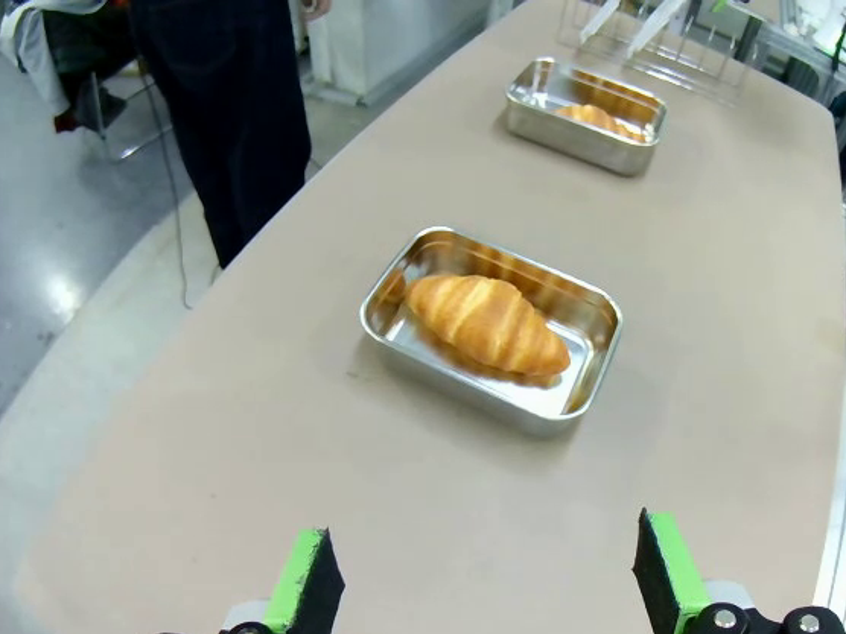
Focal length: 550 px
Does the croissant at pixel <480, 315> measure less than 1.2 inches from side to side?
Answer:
No
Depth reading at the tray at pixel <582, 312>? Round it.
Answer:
About 18 inches
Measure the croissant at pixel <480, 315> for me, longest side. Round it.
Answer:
About 5 inches
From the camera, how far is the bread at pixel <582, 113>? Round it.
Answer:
About 23 inches
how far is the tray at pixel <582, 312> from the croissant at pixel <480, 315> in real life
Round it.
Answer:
About 3 inches
